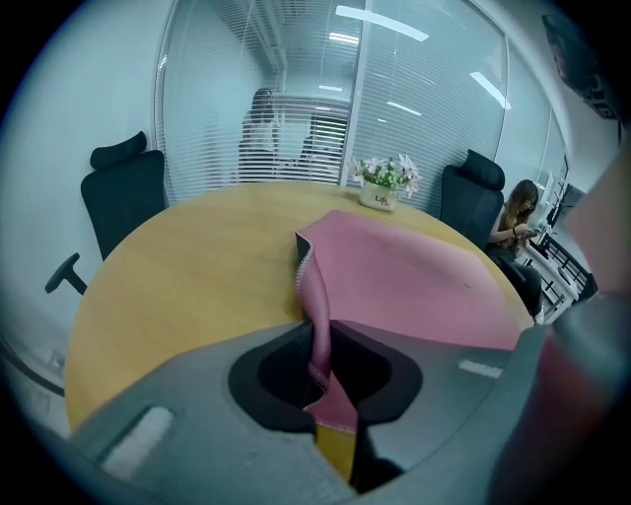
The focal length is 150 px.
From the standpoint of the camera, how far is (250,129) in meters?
0.551

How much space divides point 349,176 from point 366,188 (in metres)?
0.306

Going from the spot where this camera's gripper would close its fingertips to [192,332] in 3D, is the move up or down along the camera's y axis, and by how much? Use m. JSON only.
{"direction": "down", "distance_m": 0.031}

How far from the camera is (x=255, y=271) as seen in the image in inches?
7.64

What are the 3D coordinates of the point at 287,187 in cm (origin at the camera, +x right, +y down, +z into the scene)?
(-12.7, -24.8, 56.2)

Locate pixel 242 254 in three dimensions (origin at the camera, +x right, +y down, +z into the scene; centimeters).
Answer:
(-12.1, 0.8, 21.8)

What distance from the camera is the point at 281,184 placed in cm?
59.6

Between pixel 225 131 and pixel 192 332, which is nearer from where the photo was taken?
pixel 192 332

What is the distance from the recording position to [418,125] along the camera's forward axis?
550mm

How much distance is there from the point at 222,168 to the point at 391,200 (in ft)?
2.677

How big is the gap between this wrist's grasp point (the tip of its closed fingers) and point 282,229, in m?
0.224

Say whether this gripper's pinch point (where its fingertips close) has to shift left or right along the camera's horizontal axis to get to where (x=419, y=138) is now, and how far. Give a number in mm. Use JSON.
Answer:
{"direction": "right", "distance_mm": 526}

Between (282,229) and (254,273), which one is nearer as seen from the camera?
(254,273)

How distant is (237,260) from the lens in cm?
20.5

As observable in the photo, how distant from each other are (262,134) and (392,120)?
0.634 m

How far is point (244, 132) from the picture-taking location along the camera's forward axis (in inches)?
21.83

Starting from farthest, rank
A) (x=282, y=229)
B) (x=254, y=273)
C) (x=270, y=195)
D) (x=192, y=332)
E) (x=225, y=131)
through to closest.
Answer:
(x=225, y=131) → (x=270, y=195) → (x=282, y=229) → (x=254, y=273) → (x=192, y=332)

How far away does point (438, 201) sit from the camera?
80.8cm

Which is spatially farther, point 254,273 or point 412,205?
point 412,205

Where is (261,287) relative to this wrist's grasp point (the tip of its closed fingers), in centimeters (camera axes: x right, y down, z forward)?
(-7.9, -0.6, 6.4)

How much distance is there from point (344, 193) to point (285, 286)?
506 mm

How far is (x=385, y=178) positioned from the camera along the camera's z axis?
1.260 ft

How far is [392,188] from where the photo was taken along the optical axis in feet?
1.265

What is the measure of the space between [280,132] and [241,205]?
47.2cm

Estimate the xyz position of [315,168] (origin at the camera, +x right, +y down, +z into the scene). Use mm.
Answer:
(-21, -409, 690)

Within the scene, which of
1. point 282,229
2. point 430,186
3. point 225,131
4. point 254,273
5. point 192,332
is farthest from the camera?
point 430,186

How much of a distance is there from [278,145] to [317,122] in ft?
0.698
